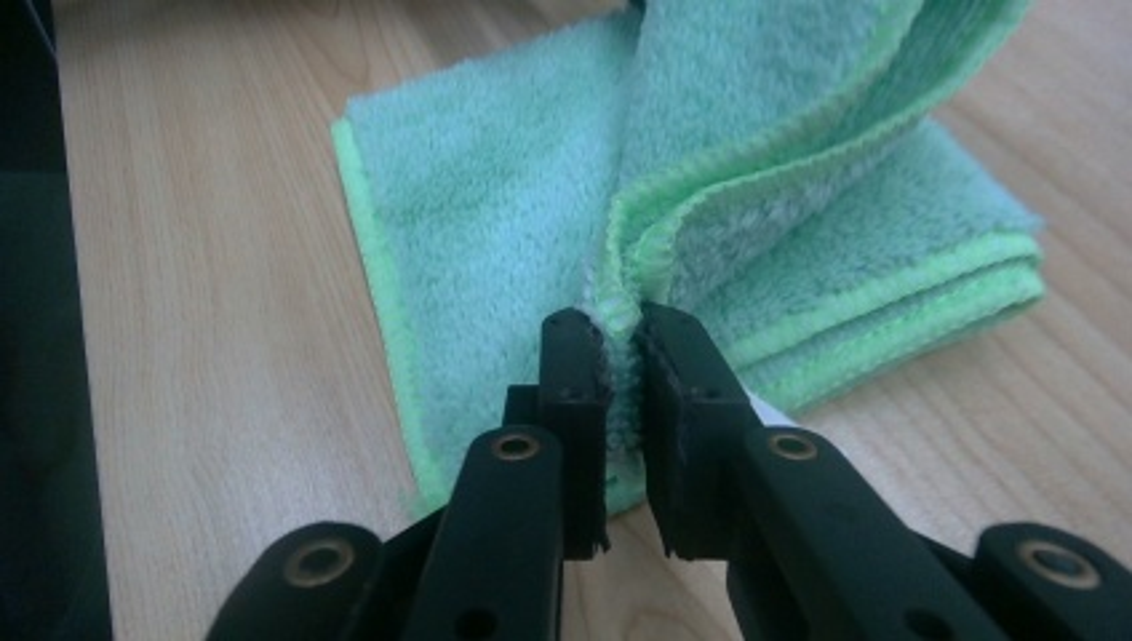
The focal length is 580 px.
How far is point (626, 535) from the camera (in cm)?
11.4
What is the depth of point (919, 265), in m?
0.10
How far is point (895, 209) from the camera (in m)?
0.10
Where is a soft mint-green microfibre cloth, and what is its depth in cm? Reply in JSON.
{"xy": [690, 158], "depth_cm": 9.8}
